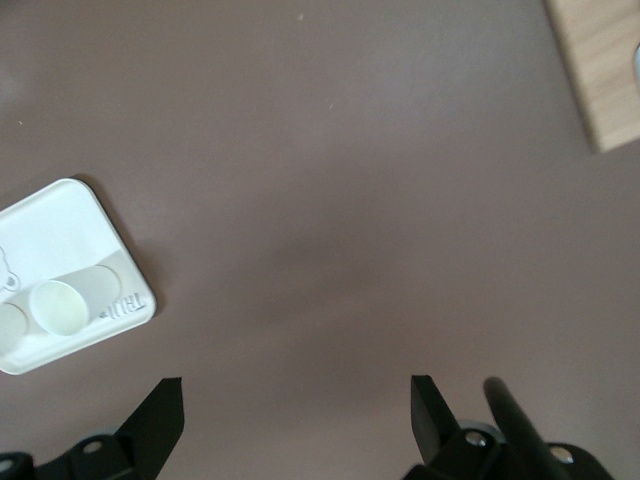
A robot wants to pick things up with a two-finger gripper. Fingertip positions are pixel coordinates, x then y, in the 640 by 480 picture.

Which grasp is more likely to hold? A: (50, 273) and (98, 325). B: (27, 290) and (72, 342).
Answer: A

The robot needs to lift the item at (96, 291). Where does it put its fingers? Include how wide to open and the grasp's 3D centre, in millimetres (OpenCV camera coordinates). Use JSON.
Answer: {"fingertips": [[47, 275], [91, 329]], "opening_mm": 87, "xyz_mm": [-322, 78, 489]}

